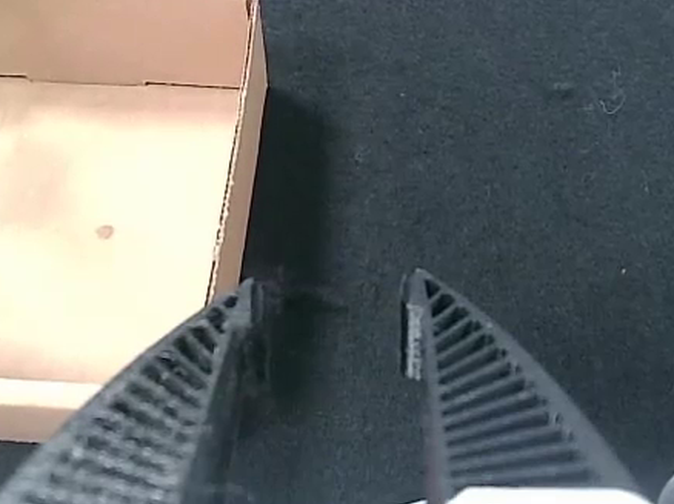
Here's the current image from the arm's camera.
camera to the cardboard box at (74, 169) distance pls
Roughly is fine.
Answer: 266mm
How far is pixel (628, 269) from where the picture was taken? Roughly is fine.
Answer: 247mm
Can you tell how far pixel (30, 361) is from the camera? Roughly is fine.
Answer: 234mm
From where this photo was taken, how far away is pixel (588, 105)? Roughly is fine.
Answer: 279mm
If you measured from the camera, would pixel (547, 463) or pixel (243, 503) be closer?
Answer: Pixel (547, 463)
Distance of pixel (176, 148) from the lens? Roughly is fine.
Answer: 270mm
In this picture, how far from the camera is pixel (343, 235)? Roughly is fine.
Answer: 254mm
